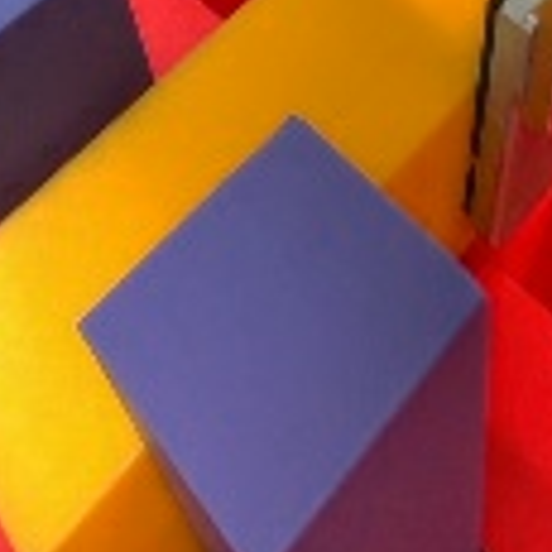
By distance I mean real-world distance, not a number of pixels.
The spot at pixel (x=285, y=50) and the spot at pixel (x=228, y=26): distance?
Answer: 1.1 centimetres
Depth reading at the spot at pixel (x=376, y=511)?
(A) 11.6 centimetres
(B) 7.1 centimetres
Answer: B
Depth estimate for the spot at pixel (x=2, y=352), please.
(A) 26.7 centimetres
(B) 16.4 centimetres
(C) 6.2 centimetres
(D) 10.1 centimetres
Answer: D
